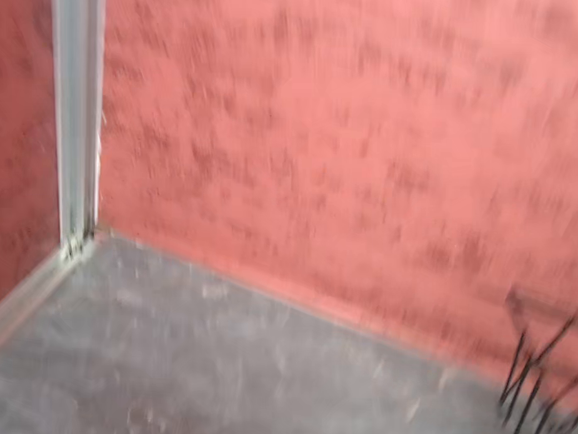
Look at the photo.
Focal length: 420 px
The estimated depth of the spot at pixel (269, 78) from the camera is 17 inches.
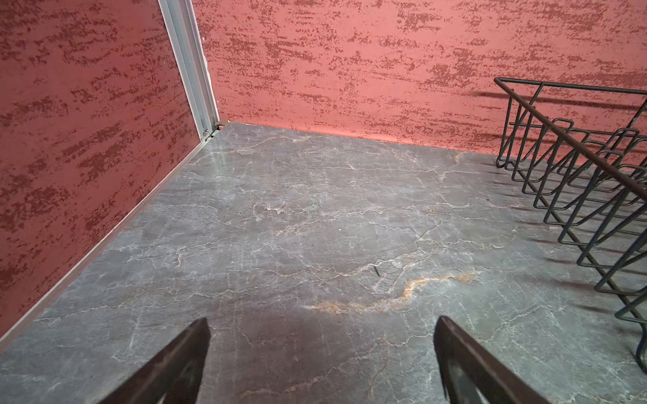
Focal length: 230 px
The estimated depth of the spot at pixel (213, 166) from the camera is 13 inches.
